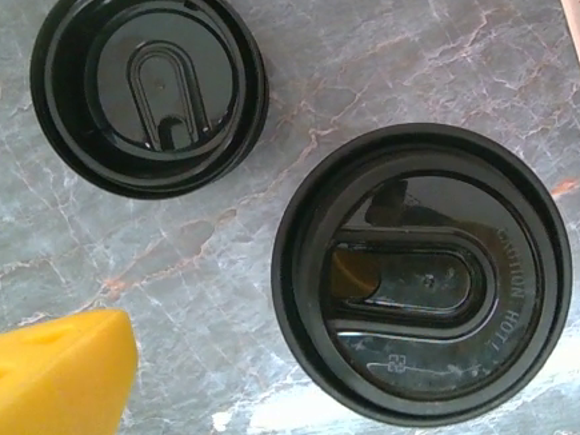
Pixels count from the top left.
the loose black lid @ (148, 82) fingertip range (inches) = 6
